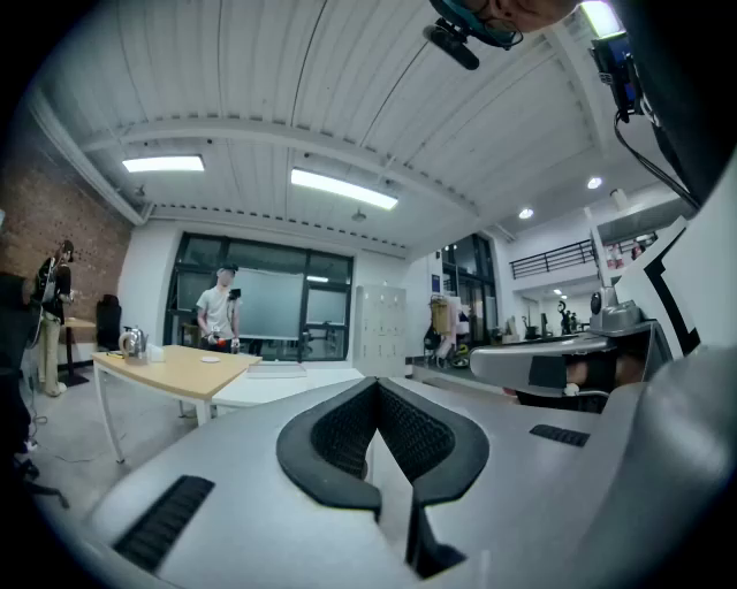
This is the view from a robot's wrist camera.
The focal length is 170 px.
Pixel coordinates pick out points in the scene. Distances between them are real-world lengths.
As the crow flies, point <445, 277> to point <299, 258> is 398 centimetres.
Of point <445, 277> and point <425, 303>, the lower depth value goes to point <425, 303>.
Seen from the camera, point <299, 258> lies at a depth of 333 centimetres.
